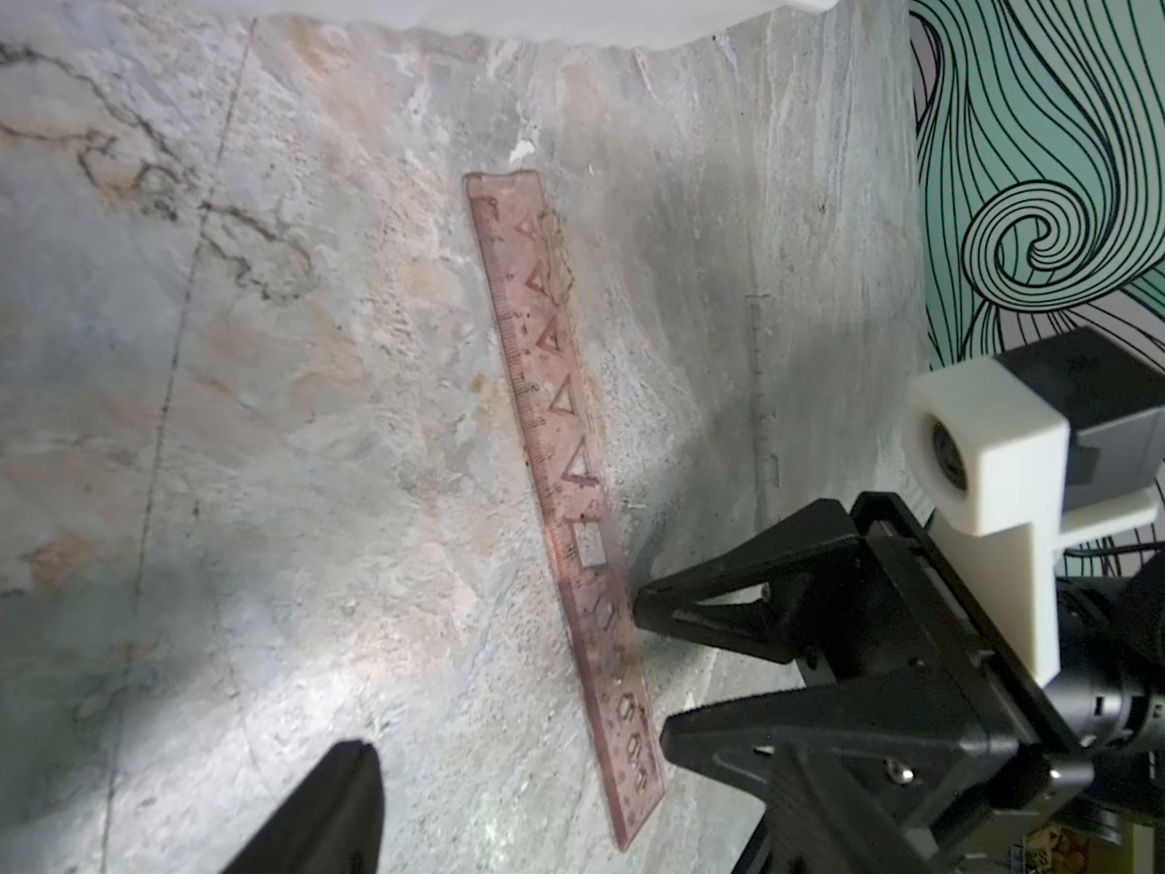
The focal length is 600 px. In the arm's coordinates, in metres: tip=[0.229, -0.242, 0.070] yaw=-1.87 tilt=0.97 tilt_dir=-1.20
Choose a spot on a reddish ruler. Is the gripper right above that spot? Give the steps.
Reddish ruler: at (512, 217)
Where the gripper would land: (362, 680)
Error right in the picture ≈ 0.041 m
Error up in the picture ≈ 0.112 m
Picture right, in the arm's axes = (cos(yaw), sin(yaw)) = (cos(-1.87), sin(-1.87)) = (-0.295, -0.956)
Picture up, in the arm's axes = (-sin(yaw), cos(yaw)) = (0.956, -0.295)
Move = error right × picture right + error up × picture up = 0.041 × (-0.295, -0.956) + 0.112 × (0.956, -0.295) = (0.095, -0.072) m
Target = tip + move = (0.229, -0.242) + (0.095, -0.072) = (0.324, -0.314) m
Length of the move = √(0.095² + (-0.072)²) = 0.119 m
Lined up (within 0.02 m)? 0.119 ≥ 0.02, so no
